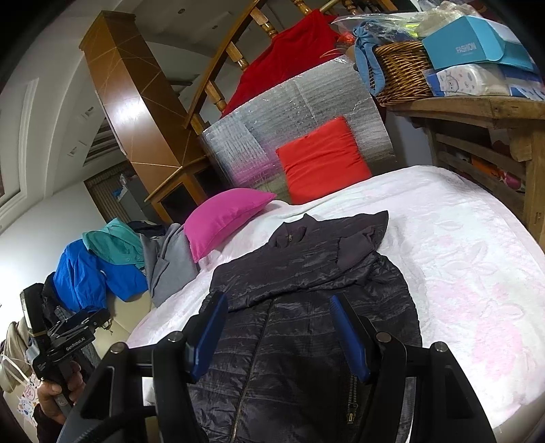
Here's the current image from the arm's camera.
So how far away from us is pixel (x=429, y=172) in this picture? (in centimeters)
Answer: About 54.9 centimeters.
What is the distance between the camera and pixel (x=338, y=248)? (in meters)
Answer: 0.422 meters.
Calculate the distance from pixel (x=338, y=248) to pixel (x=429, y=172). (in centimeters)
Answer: Somewhere around 48.3 centimeters.
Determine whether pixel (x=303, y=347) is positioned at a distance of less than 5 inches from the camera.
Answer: no
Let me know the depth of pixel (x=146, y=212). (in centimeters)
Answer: The depth is 376.1 centimeters.
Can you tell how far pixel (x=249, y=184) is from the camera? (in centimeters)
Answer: Roughly 127.0 centimeters.
